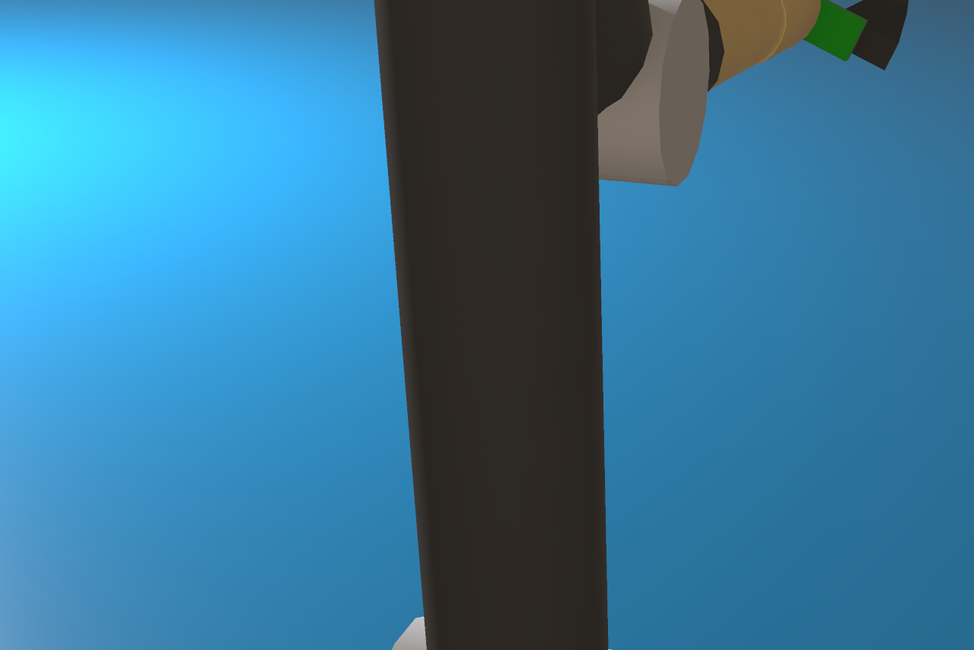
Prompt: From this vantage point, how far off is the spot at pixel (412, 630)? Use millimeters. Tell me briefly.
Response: 469 mm from the camera.

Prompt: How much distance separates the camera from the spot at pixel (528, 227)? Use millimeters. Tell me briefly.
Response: Looks like 370 mm.

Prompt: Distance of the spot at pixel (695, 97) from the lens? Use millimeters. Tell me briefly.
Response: The spot at pixel (695, 97) sits about 573 mm away.

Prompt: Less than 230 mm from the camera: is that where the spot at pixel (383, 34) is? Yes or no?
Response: No

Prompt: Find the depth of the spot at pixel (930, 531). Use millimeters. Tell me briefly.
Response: Around 839 mm.

